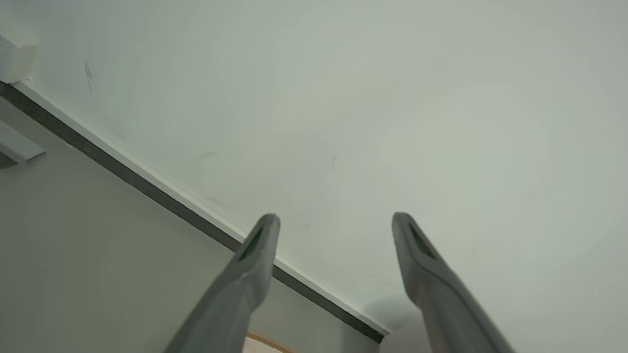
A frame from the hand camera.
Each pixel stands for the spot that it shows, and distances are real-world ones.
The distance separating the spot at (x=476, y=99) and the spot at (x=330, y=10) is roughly 309 millimetres.
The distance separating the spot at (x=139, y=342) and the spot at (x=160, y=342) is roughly 35 millimetres.
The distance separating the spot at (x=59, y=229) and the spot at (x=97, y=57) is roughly 332 millimetres.
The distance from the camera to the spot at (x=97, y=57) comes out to 559 millimetres.
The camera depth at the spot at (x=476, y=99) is 520 millimetres.
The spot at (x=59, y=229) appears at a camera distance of 515 millimetres.
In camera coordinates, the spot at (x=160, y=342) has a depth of 492 millimetres.
